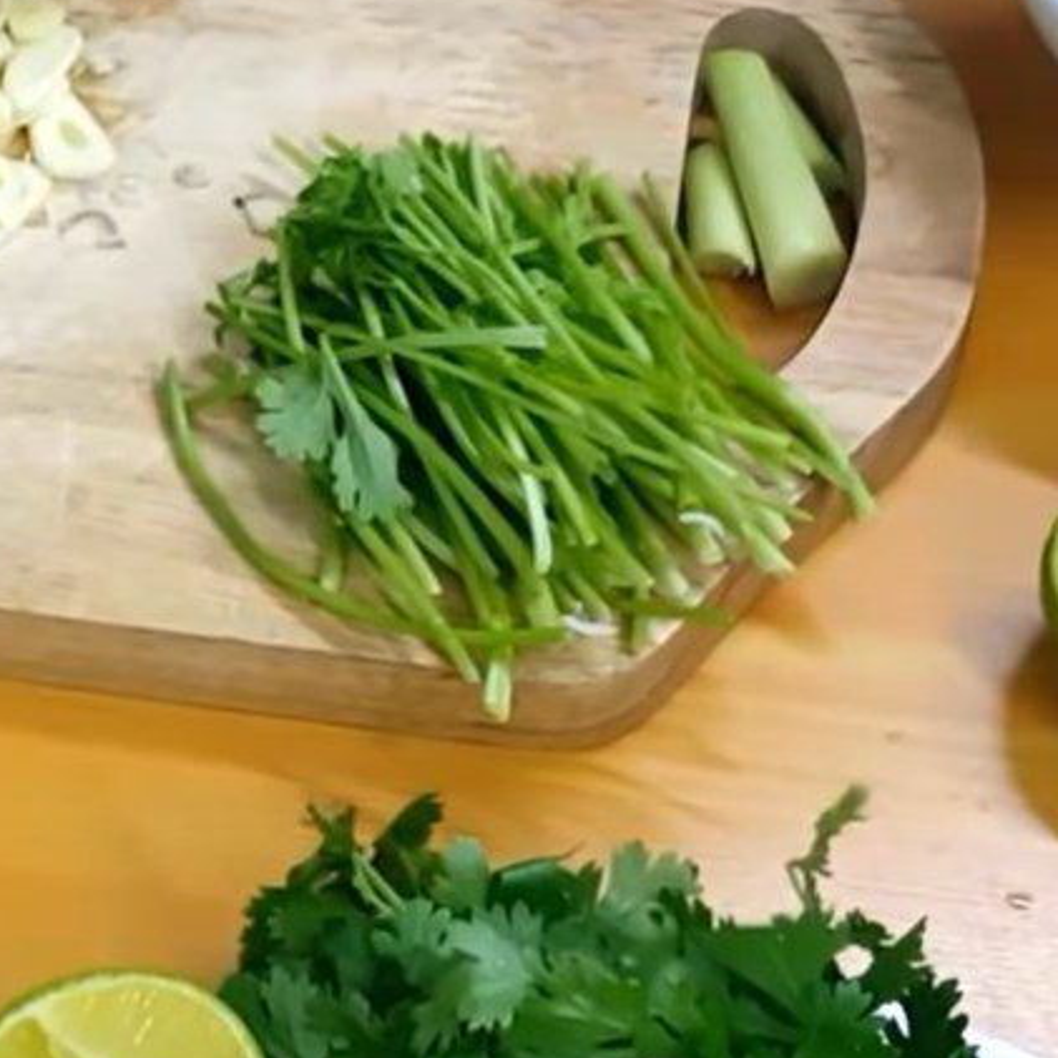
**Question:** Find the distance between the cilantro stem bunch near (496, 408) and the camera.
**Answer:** 78.2 cm

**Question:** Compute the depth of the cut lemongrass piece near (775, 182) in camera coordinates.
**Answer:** 83.0 cm

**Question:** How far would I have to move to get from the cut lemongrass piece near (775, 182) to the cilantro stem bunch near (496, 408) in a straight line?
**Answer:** 8.7 cm

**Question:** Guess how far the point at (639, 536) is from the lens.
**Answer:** 77.7 cm

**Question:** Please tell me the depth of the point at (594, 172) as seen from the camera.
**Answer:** 83.0 cm

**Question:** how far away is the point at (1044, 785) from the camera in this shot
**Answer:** 75.3 cm

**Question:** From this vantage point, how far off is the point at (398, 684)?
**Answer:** 76.6 cm

